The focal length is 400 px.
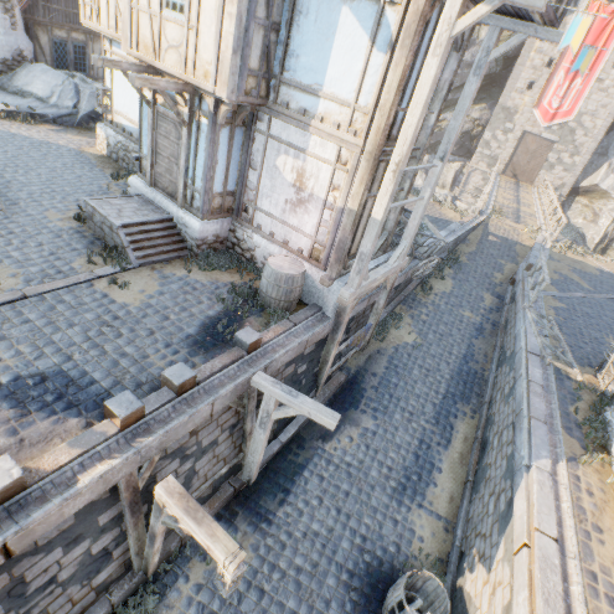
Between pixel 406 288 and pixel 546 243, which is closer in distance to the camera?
pixel 406 288

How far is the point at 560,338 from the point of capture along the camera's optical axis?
12.0m

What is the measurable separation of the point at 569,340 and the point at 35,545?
1399 centimetres

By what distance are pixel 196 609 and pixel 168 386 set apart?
4168 millimetres

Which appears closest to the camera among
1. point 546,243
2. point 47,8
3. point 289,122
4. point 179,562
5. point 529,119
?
point 179,562

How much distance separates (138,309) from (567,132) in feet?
129

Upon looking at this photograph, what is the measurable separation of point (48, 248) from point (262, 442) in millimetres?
6688

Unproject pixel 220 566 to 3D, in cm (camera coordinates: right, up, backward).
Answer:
(-118, -356, -541)

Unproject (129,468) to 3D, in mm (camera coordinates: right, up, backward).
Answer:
(-2572, -2360, -5842)

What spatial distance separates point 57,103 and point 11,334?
47.5 ft

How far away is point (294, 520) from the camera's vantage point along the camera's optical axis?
8.87 metres

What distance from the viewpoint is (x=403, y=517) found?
939cm

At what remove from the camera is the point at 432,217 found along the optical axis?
1969 centimetres

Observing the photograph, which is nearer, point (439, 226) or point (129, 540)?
point (129, 540)

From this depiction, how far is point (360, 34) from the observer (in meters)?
7.59

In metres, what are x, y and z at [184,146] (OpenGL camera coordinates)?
(-2.97, 3.89, -9.89)

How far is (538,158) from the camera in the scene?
35.5 metres

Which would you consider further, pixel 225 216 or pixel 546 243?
pixel 546 243

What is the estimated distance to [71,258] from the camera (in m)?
9.39

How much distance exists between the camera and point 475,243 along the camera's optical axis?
65.8 ft

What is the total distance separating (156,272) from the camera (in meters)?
9.78

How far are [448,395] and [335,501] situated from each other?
527cm

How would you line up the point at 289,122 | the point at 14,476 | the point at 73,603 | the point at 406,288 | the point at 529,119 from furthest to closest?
the point at 529,119 → the point at 406,288 → the point at 289,122 → the point at 73,603 → the point at 14,476
